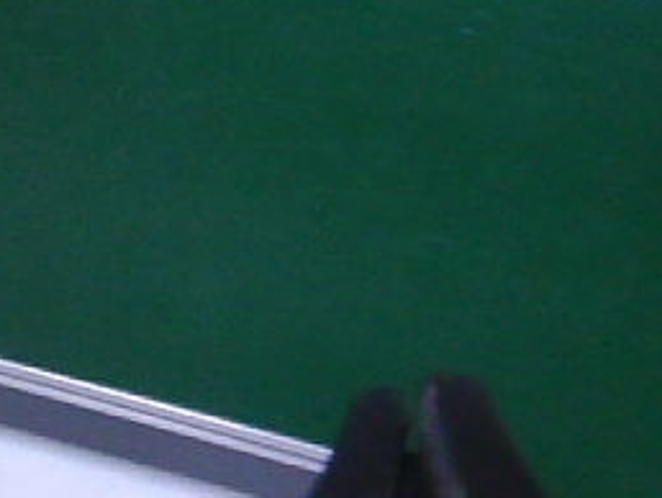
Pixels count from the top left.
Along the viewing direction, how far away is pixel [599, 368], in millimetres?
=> 297
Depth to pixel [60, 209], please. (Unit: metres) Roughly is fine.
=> 0.32
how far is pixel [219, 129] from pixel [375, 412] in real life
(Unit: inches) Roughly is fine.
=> 9
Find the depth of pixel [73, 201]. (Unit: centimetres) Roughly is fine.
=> 32
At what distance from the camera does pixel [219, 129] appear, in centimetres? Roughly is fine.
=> 33
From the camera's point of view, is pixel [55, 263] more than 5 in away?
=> yes
